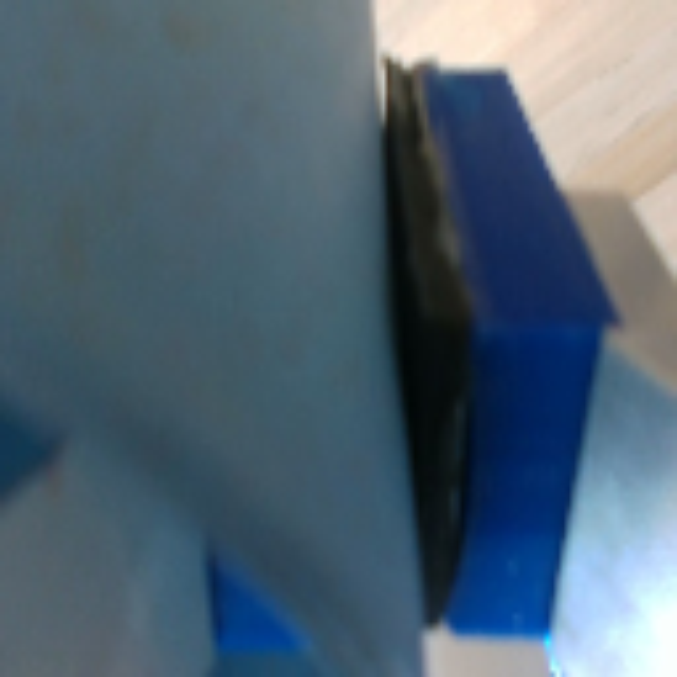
Is it the case that the spot at 446,29 is closer to the camera than the spot at 653,208? Reply YES or NO.
YES

Is it the case that the spot at 383,44 is closer to the camera than the spot at 642,193? Reply YES or NO.
YES

What is the true 3D distance from the spot at 595,44 to the spot at 526,97 (meters)?
0.039 m

